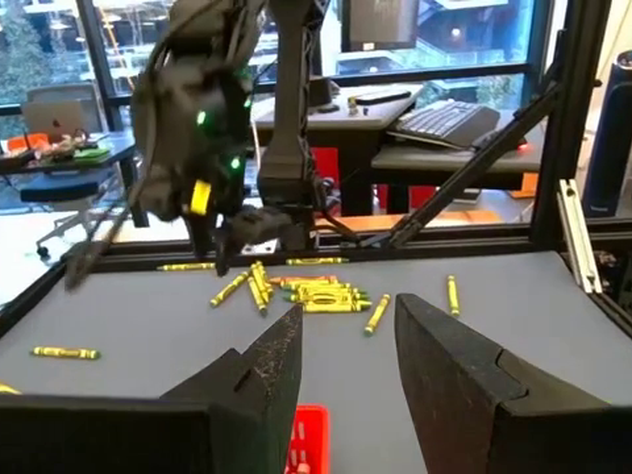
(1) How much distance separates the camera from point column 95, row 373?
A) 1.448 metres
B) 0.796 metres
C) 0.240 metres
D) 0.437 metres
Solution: D
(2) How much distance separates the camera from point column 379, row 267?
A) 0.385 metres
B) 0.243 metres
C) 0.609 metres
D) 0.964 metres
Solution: C
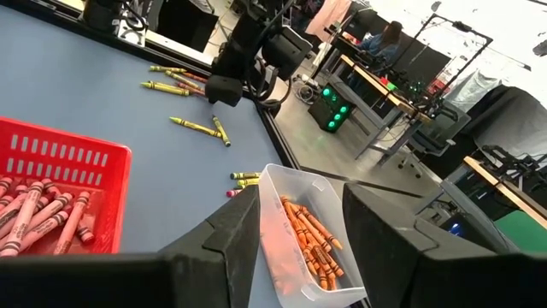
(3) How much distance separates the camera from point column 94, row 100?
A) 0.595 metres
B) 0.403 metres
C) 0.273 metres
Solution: B
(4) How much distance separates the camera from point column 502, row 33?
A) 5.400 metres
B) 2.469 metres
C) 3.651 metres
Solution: C
